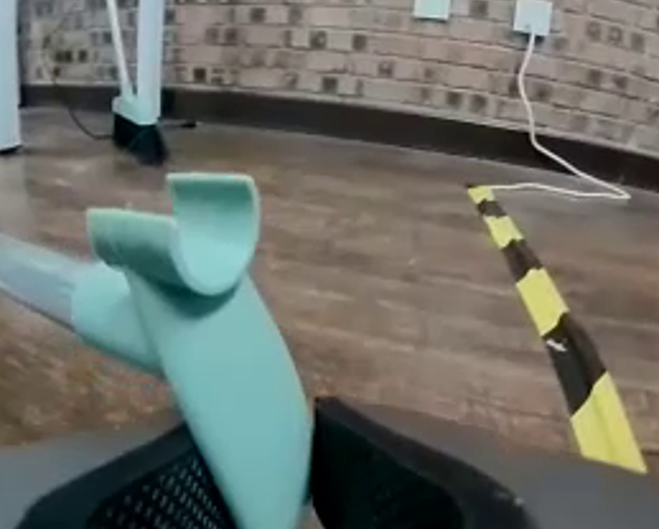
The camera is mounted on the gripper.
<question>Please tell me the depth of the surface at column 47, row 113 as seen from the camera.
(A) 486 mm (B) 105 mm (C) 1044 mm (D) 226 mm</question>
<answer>(C) 1044 mm</answer>
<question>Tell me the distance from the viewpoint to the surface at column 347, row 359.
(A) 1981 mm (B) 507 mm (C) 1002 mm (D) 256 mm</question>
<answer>(D) 256 mm</answer>
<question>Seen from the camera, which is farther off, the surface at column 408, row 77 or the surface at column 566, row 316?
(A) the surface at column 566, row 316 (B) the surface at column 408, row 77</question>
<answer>(B) the surface at column 408, row 77</answer>
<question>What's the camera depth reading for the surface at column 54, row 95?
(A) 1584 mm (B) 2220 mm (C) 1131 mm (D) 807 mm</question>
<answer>(C) 1131 mm</answer>
